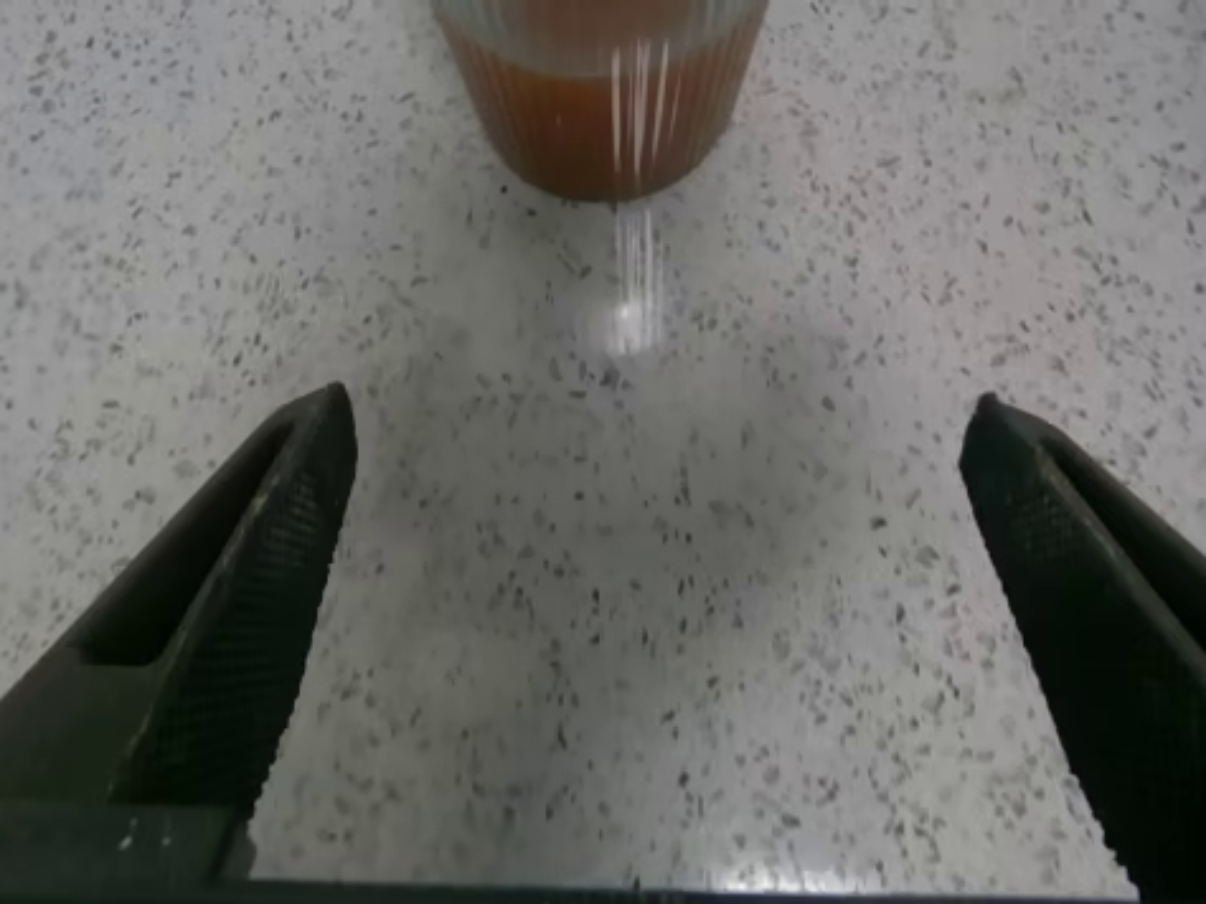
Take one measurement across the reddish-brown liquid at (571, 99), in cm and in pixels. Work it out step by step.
Physical size ≈ 6.0 cm
Edges: (473, 99), (735, 99)
Size in the image = 735 − 473 = 262 px
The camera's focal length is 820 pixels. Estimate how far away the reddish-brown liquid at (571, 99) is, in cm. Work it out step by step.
Depth = focal length × physical size / size in the image = 820 × 6.0 / 262 = 18.8 cm
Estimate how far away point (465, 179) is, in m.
0.221
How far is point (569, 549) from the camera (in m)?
0.201
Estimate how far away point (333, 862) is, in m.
0.189
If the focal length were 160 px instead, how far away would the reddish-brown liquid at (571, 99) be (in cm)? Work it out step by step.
Depth = focal length × physical size / size in the image = 160 × 6.0 / 262 = 3.7 cm
